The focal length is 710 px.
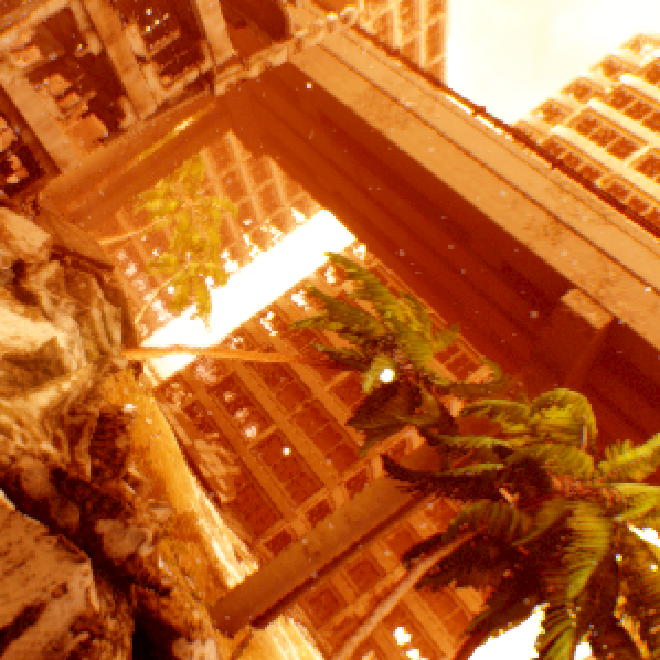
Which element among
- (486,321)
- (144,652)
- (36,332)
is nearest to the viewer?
(144,652)

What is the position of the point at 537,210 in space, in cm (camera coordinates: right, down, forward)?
(741, -451, 2863)

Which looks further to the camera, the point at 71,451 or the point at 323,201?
the point at 323,201

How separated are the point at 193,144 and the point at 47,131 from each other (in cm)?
2311

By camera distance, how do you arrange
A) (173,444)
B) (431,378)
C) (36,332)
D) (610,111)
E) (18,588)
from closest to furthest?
(18,588), (36,332), (431,378), (173,444), (610,111)

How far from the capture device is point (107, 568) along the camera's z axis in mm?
6897

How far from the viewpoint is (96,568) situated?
22.4ft

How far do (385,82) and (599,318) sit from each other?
1360cm

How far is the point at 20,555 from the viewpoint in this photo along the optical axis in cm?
491

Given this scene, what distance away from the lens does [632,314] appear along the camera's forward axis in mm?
26639

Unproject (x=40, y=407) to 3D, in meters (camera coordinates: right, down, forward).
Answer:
(-3.37, 0.91, 7.77)

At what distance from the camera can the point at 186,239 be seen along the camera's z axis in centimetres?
4288

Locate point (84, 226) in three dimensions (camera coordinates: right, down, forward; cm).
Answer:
(-1478, -626, 4034)

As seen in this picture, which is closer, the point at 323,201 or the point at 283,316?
the point at 323,201

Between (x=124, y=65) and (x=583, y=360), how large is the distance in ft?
65.4

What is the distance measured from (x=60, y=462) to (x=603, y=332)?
23.7 meters

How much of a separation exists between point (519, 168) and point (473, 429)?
1024 centimetres

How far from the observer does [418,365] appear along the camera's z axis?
21361 mm

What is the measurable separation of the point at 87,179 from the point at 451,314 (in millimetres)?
21146

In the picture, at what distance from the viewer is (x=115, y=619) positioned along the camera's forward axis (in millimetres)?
6712

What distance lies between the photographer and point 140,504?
836cm

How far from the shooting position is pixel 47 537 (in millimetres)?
4992
